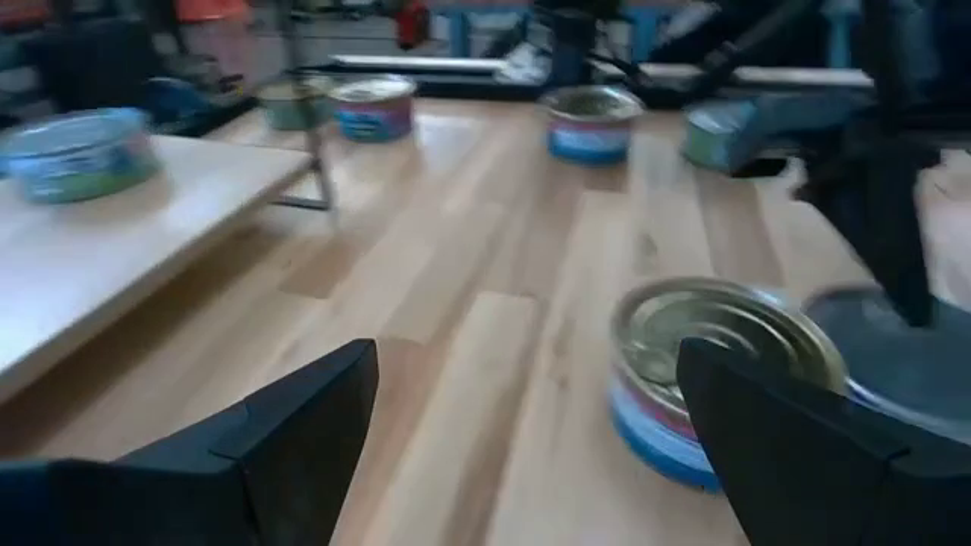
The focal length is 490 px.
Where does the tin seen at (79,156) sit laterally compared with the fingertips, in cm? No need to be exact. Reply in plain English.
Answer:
The TCP must translate sideways to align with the tin seen at (79,156), by 27 centimeters to the left.
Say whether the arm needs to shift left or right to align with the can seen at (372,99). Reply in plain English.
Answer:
The can seen at (372,99) lies to the gripper's left.
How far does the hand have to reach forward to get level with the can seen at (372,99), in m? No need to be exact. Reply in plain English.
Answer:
The can seen at (372,99) lies ahead of the gripper tips, along the gripper axis, by 0.41 meters.
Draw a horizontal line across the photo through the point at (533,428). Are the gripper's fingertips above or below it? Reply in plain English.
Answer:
In the photo, the gripper's fingertips are above the point at (533,428).
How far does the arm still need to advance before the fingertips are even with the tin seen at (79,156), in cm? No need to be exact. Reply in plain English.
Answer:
The approach-axis offset between the TCP and the tin seen at (79,156) is 21 centimeters.
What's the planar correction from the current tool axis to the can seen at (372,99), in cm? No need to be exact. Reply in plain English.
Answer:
To line the gripper up with the can seen at (372,99) in its own frame, it should move 12 centimeters to the left and 6 centimeters up.
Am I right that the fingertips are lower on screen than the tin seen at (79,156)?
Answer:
Yes.
